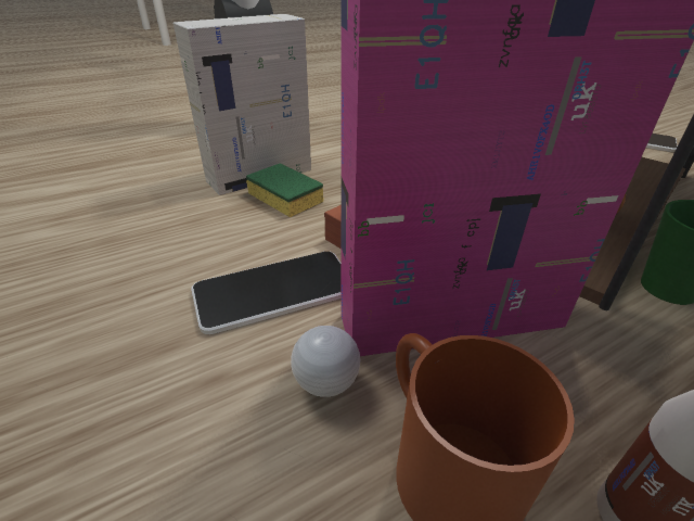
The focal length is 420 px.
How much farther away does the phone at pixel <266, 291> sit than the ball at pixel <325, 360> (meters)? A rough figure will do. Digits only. 0.12
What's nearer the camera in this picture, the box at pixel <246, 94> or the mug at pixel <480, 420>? mug
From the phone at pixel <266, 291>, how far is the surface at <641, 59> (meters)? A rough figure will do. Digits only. 0.35
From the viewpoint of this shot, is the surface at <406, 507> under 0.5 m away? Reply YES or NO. YES.
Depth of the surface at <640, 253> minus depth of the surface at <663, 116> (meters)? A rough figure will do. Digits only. -0.41
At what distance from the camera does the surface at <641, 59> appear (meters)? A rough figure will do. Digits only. 0.26
